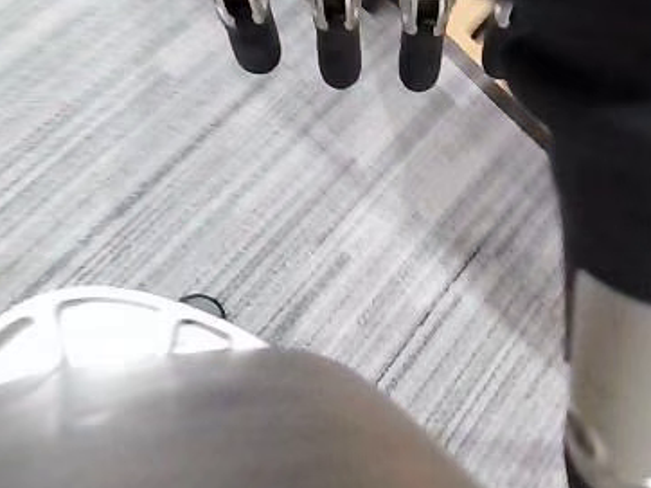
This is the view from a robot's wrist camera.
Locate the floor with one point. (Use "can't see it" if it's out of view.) (22, 125)
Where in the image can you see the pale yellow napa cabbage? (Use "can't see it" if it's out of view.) can't see it
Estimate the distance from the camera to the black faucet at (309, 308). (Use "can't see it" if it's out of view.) can't see it
